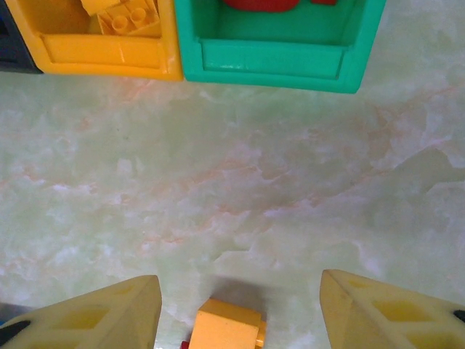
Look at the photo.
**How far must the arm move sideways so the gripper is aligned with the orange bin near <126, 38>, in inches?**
Around 3.1 in to the left.

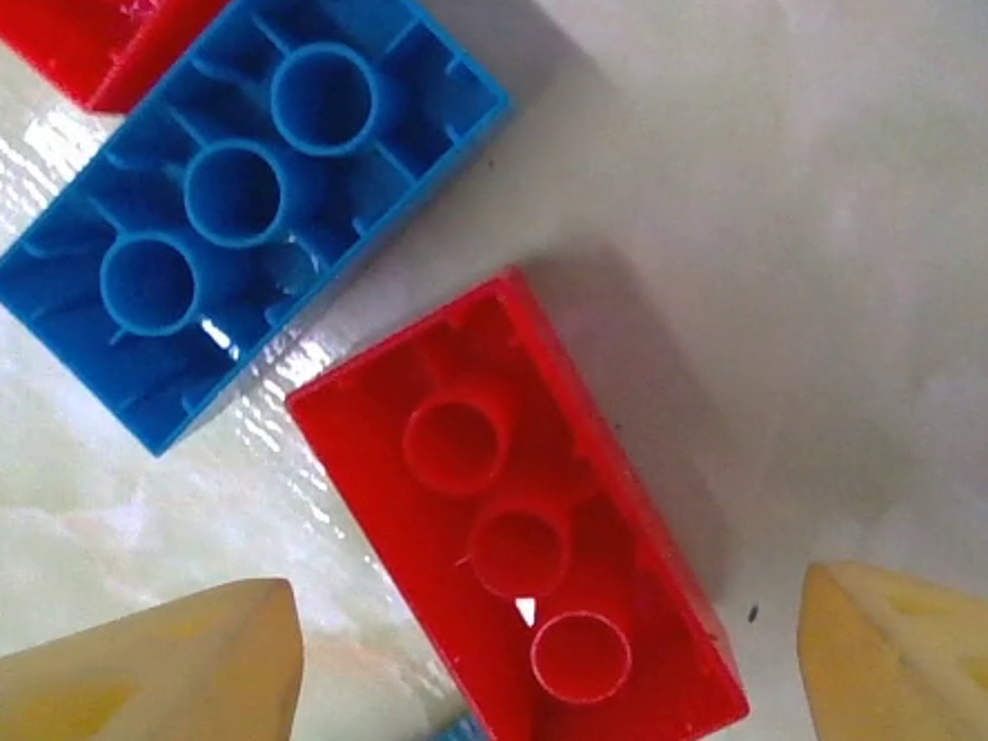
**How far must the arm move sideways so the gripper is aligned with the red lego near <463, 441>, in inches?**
Around 0.4 in to the left.

